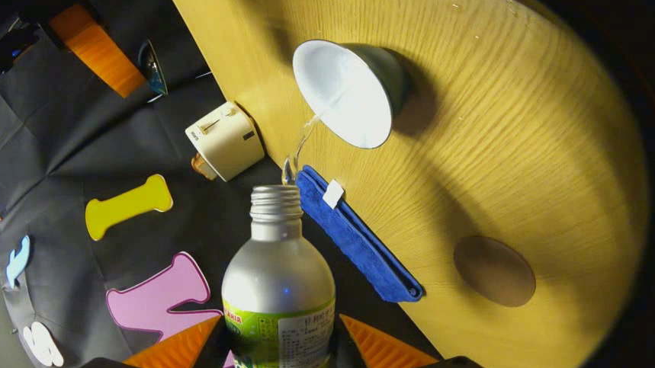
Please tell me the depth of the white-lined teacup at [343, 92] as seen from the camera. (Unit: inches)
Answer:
About 5.8 in from the camera.
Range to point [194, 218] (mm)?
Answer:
It's about 589 mm away.
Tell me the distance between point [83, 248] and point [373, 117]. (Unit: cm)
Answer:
About 89.5 cm, straight-line.
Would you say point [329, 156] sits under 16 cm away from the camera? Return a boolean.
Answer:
False
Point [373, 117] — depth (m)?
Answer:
About 0.137 m from the camera.
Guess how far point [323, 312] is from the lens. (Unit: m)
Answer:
0.103 m from the camera.
